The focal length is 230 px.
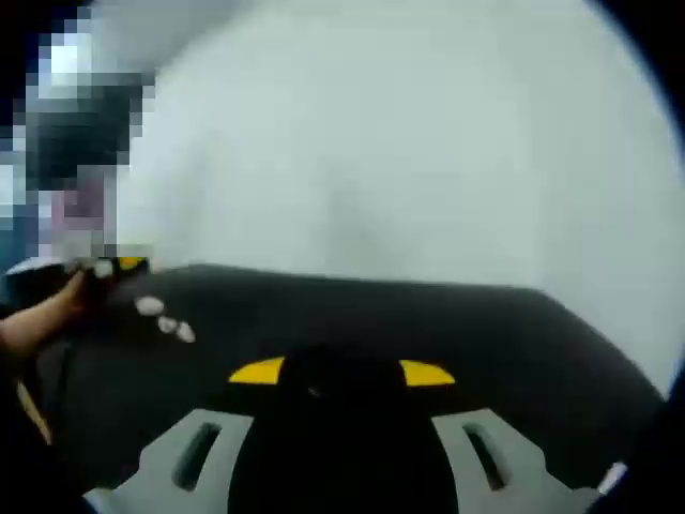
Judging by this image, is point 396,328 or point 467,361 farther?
point 396,328

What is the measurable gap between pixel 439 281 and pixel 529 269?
0.851ft

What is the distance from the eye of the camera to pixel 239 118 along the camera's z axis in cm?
67.5

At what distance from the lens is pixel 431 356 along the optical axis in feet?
0.734

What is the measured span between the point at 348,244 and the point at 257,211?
1.091ft

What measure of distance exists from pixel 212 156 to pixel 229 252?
40.4 cm

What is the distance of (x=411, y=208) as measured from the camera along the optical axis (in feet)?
1.770

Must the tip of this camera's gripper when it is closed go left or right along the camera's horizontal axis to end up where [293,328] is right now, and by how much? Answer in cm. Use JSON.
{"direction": "left", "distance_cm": 8.2}

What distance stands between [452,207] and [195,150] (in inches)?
40.73

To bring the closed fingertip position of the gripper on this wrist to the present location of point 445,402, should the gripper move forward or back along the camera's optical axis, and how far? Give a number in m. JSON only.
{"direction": "back", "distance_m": 0.060}

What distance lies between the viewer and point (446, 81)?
428 millimetres

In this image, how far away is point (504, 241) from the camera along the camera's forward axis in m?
0.465

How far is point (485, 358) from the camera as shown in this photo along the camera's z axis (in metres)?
0.201

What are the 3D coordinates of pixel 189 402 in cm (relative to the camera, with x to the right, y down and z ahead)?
(-13.4, 12.4, 13.4)

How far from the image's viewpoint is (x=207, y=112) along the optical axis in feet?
2.390

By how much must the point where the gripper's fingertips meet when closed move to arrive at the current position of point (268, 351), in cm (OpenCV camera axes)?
(-9.9, 5.2, 11.1)

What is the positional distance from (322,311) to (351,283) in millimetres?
195

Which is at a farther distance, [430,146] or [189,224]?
[189,224]

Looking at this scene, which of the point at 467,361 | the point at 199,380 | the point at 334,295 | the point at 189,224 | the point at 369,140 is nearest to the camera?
the point at 199,380

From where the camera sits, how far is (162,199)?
904mm

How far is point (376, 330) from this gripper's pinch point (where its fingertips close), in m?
0.179

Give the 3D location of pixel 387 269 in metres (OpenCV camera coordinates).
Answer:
(0.116, 0.026, 0.589)

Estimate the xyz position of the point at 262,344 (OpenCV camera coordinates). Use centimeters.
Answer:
(-10.1, 10.6, 25.6)

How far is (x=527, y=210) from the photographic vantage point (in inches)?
16.71

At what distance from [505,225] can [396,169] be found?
0.314 meters

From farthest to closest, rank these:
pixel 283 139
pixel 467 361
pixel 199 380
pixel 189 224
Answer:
pixel 189 224 > pixel 283 139 > pixel 467 361 > pixel 199 380

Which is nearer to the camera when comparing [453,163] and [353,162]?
[453,163]
